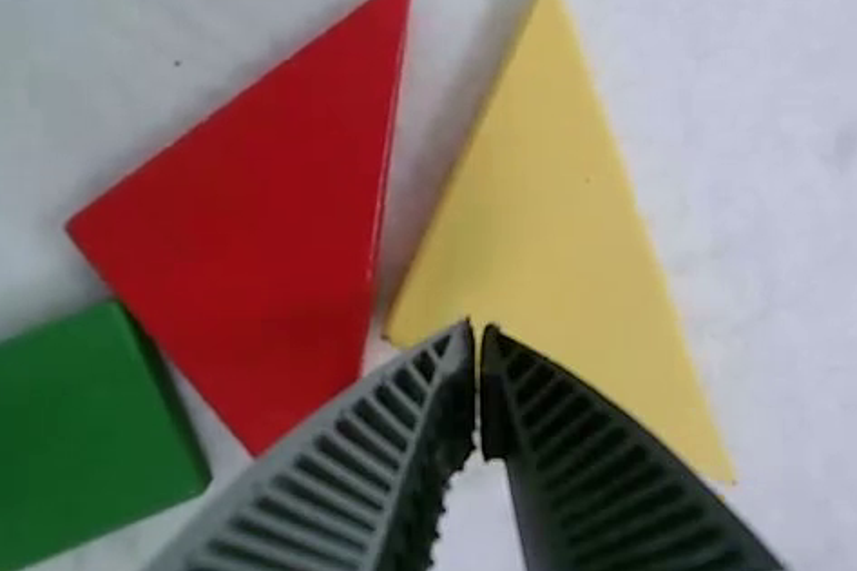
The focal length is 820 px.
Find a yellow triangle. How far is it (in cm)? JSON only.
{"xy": [549, 260], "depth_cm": 13.1}
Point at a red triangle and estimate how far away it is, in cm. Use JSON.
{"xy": [259, 252], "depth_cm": 12.7}
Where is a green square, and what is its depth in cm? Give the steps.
Pixel: (49, 432)
Edges: (18, 336), (100, 535)
Apparent size = √((100 - 18)² + (535 - 336)²) = 215 px
Actual size ≈ 3.2 cm
Distance = focal length · actual size / apparent size = 820 · 3.2 / 215 = 12.2 cm
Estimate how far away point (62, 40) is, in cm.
12.9
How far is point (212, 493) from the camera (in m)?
0.136
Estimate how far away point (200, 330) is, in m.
0.126
